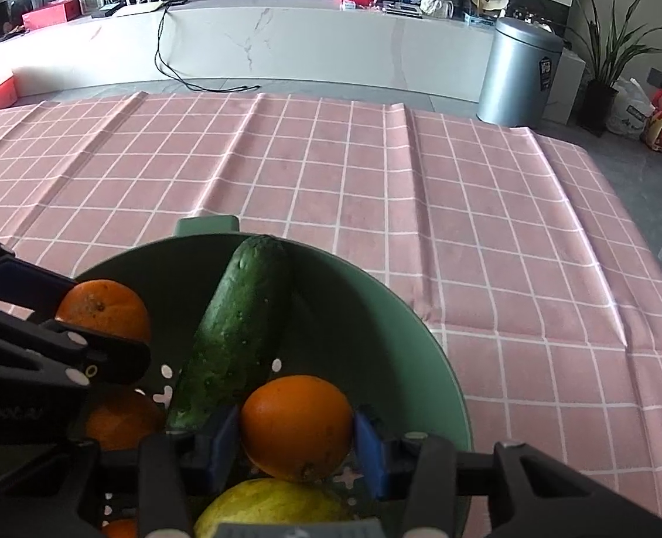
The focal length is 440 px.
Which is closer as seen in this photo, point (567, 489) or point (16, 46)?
point (567, 489)

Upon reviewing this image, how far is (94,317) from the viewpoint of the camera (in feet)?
0.498

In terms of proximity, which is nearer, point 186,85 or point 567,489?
point 567,489

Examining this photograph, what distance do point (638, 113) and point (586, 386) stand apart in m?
1.966

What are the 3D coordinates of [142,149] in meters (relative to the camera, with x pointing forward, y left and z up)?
(0.418, 0.193, 0.128)

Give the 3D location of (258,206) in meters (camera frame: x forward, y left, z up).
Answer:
(0.354, 0.059, 0.051)

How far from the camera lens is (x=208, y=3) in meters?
1.451

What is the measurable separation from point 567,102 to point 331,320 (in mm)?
1780

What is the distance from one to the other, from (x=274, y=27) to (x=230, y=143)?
1284 mm

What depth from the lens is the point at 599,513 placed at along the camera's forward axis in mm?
55

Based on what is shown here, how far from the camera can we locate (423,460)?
0.083m

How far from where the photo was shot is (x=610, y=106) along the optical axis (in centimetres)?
152.7

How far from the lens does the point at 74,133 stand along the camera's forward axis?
45.0cm

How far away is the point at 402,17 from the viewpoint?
1397 millimetres

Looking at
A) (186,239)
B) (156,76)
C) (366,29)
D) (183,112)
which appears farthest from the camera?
(156,76)

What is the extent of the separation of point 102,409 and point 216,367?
62mm

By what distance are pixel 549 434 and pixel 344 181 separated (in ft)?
0.871

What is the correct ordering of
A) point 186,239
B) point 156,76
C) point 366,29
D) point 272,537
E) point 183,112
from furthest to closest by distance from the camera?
point 156,76
point 366,29
point 183,112
point 186,239
point 272,537

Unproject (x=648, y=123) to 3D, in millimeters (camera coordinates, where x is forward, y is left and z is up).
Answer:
(1576, -1487, 715)

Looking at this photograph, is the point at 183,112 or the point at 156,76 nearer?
the point at 183,112

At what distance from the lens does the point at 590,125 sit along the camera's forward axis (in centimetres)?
160.8

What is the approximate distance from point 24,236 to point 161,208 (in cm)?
12.8

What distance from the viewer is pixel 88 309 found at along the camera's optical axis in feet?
0.502
